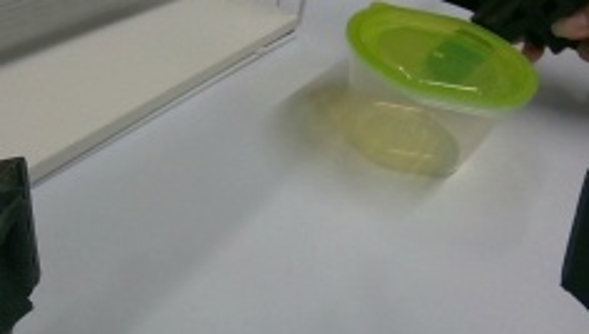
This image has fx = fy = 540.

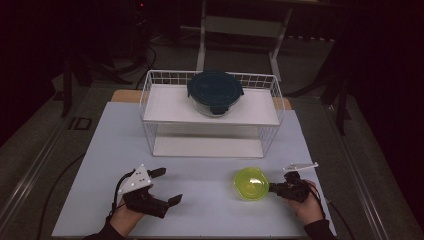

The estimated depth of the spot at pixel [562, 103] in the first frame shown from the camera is 42 centimetres.
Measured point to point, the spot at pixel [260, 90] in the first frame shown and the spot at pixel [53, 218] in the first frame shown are 16 centimetres apart.
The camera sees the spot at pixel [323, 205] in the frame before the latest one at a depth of 28 centimetres.
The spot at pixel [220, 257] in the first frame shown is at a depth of 24 centimetres.
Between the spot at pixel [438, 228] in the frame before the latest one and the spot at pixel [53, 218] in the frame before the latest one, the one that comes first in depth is the spot at pixel [53, 218] in the frame before the latest one.
